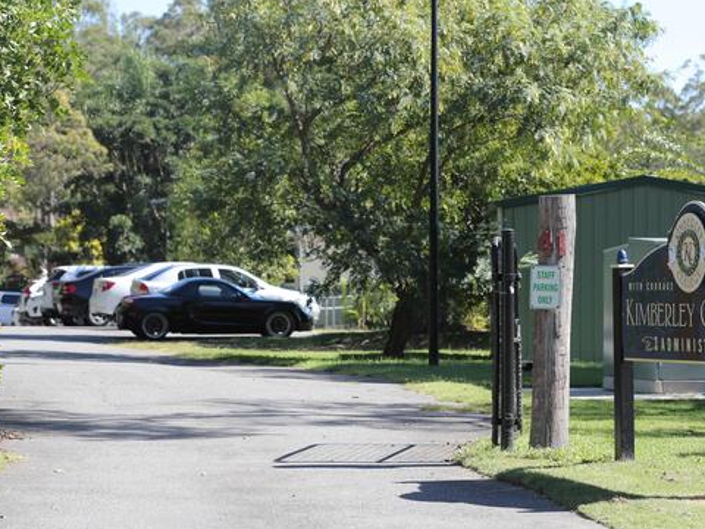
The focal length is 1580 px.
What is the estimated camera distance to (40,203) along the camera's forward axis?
6789cm

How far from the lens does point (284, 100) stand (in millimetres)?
29397

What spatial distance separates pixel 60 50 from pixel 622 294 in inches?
257

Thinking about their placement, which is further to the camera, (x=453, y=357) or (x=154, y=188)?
(x=154, y=188)

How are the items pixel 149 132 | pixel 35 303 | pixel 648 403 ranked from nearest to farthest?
pixel 648 403 < pixel 35 303 < pixel 149 132

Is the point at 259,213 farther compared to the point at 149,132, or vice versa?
the point at 149,132

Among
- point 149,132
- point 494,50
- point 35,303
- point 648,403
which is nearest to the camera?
point 648,403

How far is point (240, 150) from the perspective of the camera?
97.4 feet

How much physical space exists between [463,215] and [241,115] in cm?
495

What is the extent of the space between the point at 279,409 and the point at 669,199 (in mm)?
9735

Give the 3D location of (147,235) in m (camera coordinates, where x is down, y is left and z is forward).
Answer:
(-1.18, 8.43, 65.28)

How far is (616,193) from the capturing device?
25.7 meters

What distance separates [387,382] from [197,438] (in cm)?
784

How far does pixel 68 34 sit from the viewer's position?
16063 millimetres

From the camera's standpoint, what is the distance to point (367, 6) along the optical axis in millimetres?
28423

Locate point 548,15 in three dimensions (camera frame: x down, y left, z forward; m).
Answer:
(-4.78, -3.77, 30.30)

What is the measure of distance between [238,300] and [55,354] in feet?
23.9

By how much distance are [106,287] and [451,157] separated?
545 inches

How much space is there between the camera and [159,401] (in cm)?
1915

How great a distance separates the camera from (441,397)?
1999 cm

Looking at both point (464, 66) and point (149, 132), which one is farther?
point (149, 132)

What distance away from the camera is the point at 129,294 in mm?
36974

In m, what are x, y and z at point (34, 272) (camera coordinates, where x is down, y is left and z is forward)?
(0.37, 14.60, 72.98)
